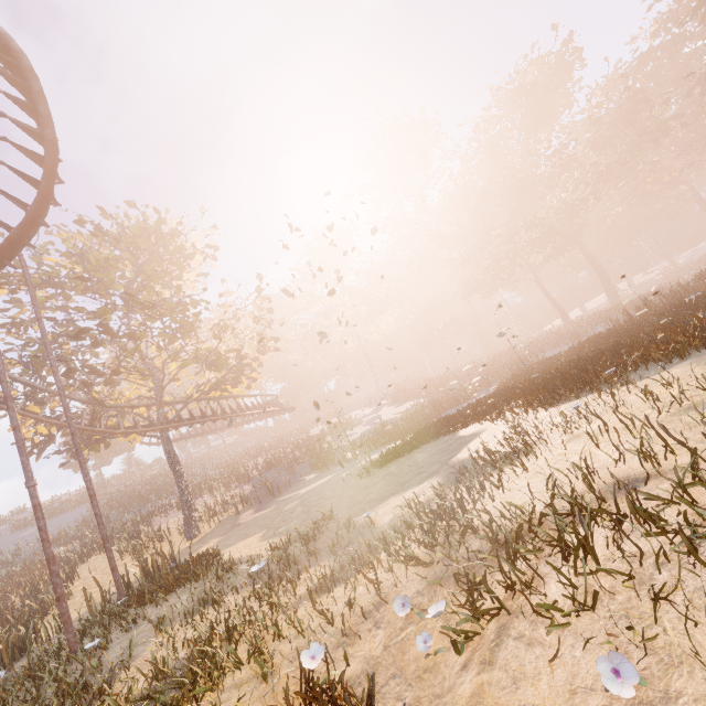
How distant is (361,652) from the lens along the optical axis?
385cm

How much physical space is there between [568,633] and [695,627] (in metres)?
0.80

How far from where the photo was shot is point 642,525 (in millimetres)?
2625

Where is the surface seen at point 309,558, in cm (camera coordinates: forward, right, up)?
(748, -92, -436)

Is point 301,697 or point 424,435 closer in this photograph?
point 301,697

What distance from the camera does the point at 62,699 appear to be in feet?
17.1

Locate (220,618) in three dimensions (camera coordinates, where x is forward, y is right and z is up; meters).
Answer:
(6.04, -2.28, -4.54)

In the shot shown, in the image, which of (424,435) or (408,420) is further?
(408,420)

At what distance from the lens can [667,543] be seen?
2.63 m

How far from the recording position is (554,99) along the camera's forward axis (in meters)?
49.9

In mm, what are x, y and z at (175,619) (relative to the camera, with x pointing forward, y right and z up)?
(7066, -3544, -5333)

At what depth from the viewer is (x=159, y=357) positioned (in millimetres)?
28094

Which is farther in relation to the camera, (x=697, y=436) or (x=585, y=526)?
(x=697, y=436)

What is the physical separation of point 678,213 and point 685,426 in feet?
264

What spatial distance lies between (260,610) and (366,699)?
3965 millimetres

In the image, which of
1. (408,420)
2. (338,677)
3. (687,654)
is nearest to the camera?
(687,654)

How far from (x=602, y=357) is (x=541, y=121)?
51.8 metres

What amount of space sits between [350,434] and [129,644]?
26287 millimetres

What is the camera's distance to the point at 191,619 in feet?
22.5

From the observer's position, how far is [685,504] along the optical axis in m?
2.55

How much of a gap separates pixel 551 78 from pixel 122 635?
65.0 metres

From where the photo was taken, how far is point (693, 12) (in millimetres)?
30453

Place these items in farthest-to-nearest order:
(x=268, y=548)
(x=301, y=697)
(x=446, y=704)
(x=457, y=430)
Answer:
(x=457, y=430)
(x=268, y=548)
(x=301, y=697)
(x=446, y=704)
